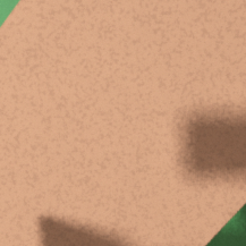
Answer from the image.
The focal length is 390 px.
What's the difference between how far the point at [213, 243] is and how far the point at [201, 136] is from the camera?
Depth-wise, the point at [213, 243] exceeds the point at [201, 136] by 10.5 cm.
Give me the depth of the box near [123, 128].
The box near [123, 128] has a depth from the camera of 18.0 cm.
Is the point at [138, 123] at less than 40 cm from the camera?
yes
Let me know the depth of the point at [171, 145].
In camera coordinates, the point at [171, 145] has a depth of 18.3 cm.
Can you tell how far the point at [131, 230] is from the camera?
Judging by eye, the point at [131, 230] is 18.8 cm from the camera.
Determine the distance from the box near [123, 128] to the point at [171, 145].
The 3D distance between the box near [123, 128] and the point at [171, 145] comes to 2.4 cm.
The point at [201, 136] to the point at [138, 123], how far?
The point at [201, 136] and the point at [138, 123] are 3.0 cm apart.
